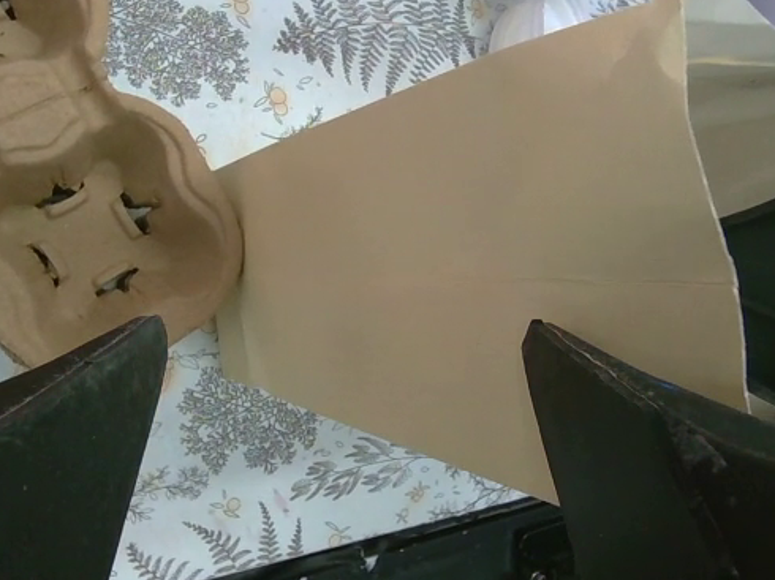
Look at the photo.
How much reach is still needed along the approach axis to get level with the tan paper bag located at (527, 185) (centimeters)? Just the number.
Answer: 2.2
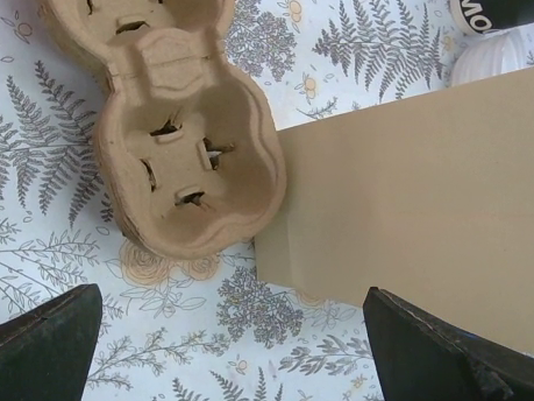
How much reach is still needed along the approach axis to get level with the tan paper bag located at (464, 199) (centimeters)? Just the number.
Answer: 5.9
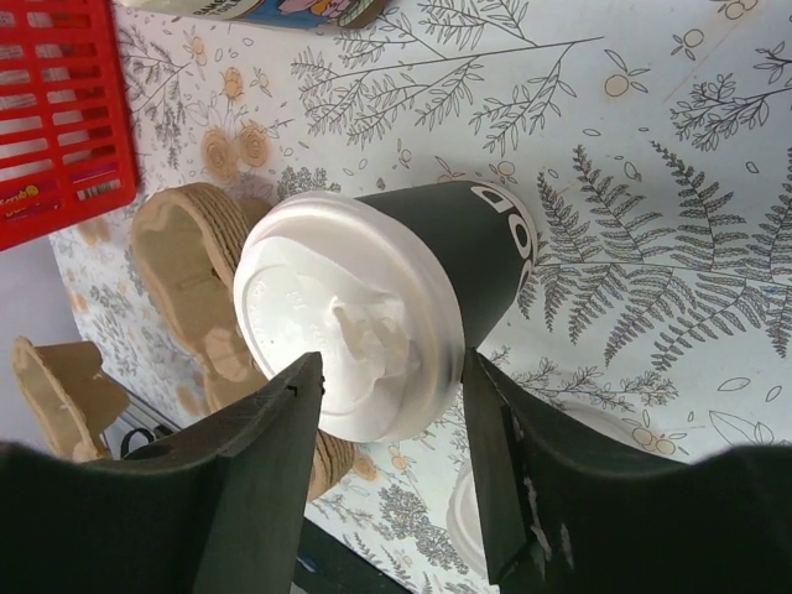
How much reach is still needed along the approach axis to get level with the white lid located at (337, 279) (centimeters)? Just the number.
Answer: 1.4
